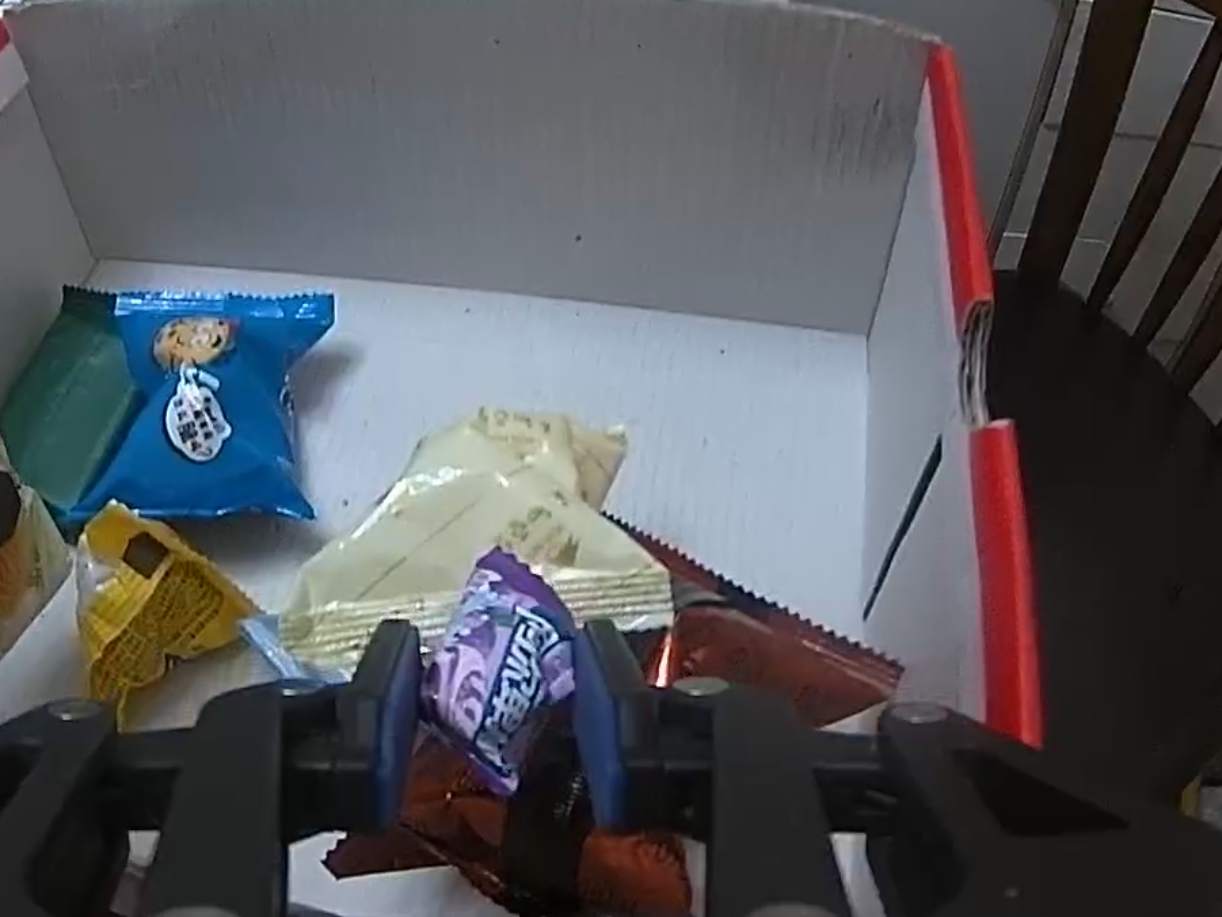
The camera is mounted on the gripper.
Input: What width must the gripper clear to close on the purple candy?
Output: 18 millimeters
